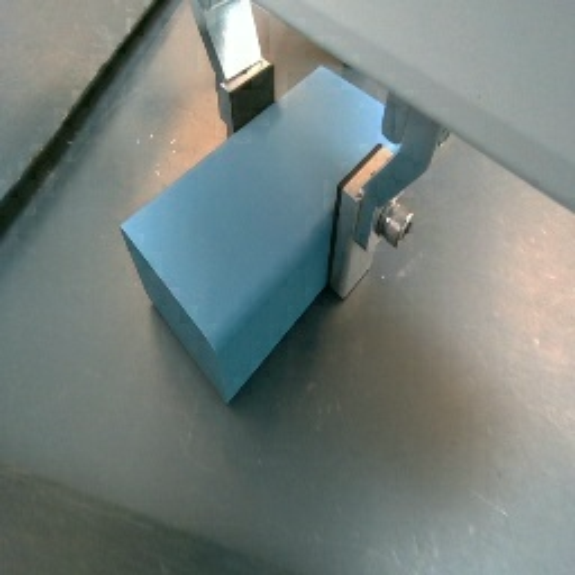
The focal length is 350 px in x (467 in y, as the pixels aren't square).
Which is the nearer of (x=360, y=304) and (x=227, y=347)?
(x=227, y=347)

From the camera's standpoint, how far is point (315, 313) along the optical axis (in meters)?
0.134

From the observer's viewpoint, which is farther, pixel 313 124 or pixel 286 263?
pixel 313 124

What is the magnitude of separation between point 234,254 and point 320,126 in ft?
0.203

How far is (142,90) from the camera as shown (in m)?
0.208

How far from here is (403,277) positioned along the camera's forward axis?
14.0 cm

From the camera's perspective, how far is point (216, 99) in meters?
0.201

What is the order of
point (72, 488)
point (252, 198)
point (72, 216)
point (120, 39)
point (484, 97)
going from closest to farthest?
point (484, 97) < point (72, 488) < point (252, 198) < point (72, 216) < point (120, 39)

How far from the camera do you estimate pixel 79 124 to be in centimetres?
19.1

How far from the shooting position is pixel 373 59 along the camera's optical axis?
2.76 inches

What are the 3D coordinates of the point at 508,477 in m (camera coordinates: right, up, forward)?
(0.069, -0.043, 0.105)

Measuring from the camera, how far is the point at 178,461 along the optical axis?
0.109m

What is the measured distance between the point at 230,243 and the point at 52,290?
80 mm

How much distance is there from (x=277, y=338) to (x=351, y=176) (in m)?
0.049

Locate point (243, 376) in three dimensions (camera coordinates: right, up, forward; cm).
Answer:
(-1.3, -2.3, 11.8)

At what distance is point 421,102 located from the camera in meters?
0.067

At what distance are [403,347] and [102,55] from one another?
205mm

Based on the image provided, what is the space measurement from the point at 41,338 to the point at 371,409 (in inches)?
4.82

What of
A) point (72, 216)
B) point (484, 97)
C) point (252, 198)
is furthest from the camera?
point (72, 216)

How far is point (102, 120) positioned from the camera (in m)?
0.195

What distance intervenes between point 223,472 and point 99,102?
0.591 feet

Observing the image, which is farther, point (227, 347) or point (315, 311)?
point (315, 311)

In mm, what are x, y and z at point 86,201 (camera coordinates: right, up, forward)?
(-92, 31, 165)
